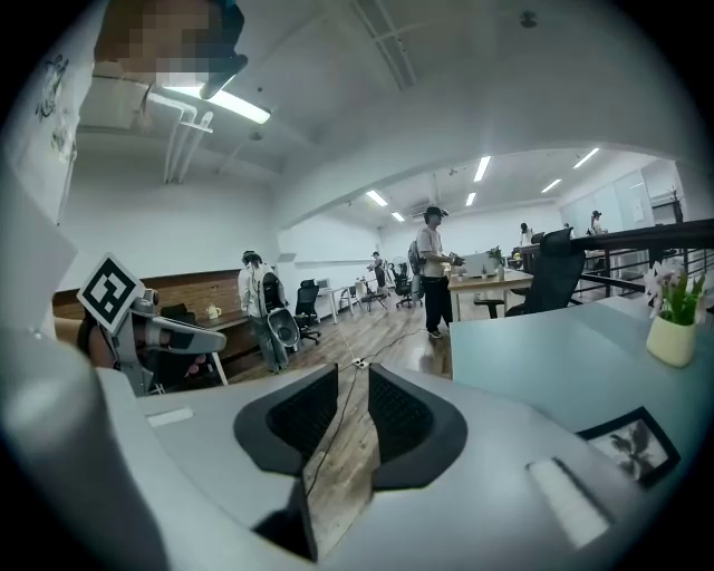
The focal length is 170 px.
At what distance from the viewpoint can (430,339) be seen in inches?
78.90

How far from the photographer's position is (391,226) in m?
5.336

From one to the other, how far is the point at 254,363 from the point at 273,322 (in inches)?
34.14

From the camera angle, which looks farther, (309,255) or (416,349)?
(309,255)

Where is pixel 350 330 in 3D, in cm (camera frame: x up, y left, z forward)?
(-87.6, 9.3, 289.4)

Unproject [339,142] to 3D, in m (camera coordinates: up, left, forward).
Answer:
(1.977, 0.233, 1.991)

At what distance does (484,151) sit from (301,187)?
256.1 centimetres

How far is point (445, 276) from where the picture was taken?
1918mm

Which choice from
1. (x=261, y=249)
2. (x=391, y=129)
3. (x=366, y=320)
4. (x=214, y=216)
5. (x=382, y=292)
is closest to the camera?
(x=391, y=129)

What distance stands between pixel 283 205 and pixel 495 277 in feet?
10.506

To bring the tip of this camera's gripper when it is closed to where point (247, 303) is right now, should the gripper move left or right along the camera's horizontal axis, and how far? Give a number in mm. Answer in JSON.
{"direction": "left", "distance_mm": 1321}

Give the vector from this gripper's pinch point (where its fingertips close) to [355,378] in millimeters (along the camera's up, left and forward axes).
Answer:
(-896, 1, 1393)

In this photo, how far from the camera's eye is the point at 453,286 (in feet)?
4.604

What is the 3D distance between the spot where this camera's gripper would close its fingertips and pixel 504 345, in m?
0.489

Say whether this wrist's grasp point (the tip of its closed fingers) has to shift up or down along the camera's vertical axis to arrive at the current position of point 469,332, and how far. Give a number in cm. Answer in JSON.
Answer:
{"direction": "down", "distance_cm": 11.8}

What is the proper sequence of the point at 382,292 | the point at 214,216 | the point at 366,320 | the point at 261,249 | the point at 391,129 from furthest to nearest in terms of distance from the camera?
the point at 382,292 → the point at 366,320 → the point at 261,249 → the point at 214,216 → the point at 391,129

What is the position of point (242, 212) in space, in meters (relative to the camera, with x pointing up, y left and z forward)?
(1.121, 1.852, 2.335)

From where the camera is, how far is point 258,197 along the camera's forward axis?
257.7 centimetres

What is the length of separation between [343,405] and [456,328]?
1.121 metres

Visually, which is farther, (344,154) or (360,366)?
(344,154)

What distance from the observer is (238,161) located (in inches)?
75.85

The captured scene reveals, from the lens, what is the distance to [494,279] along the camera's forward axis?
126.5 centimetres

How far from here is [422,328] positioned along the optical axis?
241.0cm

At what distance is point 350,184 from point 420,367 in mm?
2319

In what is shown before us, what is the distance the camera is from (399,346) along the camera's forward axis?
79.08 inches

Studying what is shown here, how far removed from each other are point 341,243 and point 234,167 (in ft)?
9.463

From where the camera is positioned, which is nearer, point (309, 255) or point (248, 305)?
point (248, 305)
